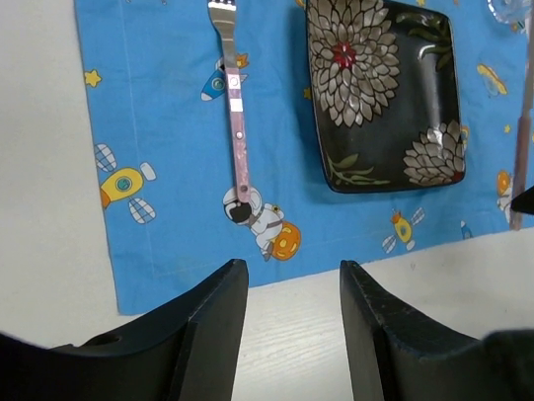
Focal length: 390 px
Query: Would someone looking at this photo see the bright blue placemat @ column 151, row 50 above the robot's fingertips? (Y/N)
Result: Y.
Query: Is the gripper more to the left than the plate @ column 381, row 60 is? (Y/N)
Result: Y
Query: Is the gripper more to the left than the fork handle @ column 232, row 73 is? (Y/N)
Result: N
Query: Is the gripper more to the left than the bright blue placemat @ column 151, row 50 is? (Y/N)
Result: N
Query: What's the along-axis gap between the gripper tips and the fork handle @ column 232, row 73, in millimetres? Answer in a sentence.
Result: The fingertips would come level with the fork handle @ column 232, row 73 after a forward move of 229 mm.
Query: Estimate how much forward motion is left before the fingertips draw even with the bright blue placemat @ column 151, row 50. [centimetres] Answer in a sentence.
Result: The bright blue placemat @ column 151, row 50 lies ahead of the gripper tips, along the gripper axis, by 22.0 cm.
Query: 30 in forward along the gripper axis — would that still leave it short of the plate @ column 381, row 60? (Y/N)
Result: N
